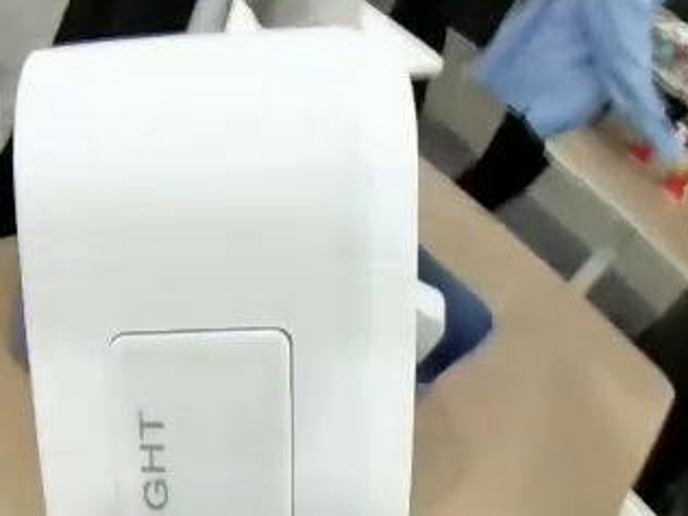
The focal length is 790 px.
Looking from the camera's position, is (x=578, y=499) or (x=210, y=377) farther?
(x=578, y=499)

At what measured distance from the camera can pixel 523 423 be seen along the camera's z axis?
83.4cm

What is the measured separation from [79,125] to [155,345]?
2.7 centimetres

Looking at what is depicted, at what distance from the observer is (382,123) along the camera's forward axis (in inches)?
3.67

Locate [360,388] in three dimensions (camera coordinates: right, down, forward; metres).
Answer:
(0.002, 0.016, 0.096)

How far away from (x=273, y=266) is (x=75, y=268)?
2.3cm

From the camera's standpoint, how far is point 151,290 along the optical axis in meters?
0.09

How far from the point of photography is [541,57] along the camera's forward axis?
2165 mm

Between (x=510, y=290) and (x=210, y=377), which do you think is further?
(x=510, y=290)

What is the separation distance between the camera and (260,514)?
95 millimetres

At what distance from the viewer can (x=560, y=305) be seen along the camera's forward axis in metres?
1.06

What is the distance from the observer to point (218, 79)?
9.0 cm

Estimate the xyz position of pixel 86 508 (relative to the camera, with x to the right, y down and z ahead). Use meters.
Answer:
(-0.032, 0.031, 0.091)

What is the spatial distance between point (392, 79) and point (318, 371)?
36 millimetres

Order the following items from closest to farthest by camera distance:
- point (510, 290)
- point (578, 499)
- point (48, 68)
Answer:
point (48, 68) → point (578, 499) → point (510, 290)

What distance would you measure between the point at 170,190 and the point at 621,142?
2.47m

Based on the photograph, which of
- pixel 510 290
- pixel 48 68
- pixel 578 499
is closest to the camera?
pixel 48 68

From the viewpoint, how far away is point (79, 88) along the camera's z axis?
8.7cm

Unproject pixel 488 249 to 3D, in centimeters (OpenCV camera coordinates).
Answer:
(20.0, -1.4, 108.0)

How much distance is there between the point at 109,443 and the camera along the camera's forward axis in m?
0.09

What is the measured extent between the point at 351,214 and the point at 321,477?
3.3cm
